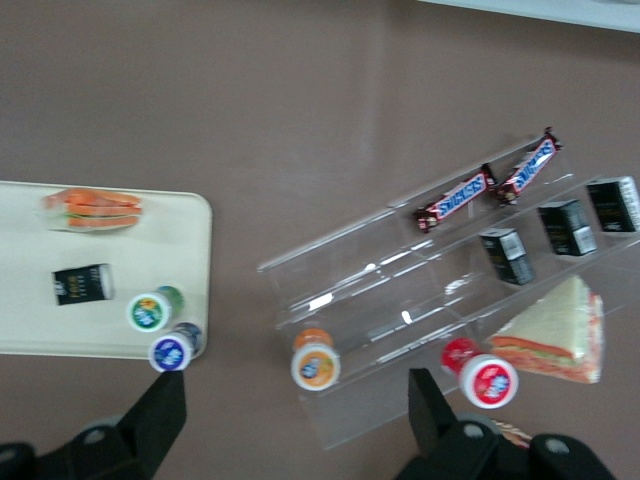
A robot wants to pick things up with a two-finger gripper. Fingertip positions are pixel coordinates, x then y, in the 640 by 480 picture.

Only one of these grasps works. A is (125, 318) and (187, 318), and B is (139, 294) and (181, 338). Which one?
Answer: A

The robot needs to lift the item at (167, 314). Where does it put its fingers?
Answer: [[126, 318], [184, 297]]

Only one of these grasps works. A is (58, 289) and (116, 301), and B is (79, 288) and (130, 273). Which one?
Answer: A

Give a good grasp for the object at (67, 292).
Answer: [[83, 260], [91, 306]]

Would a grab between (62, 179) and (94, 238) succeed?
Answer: Yes

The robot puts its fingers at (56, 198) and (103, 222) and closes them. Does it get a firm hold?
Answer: No

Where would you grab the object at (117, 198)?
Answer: [[68, 182], [79, 239]]

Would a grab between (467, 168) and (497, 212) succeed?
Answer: Yes

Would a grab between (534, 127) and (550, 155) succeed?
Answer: No

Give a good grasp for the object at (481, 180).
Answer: [[473, 162], [498, 212]]

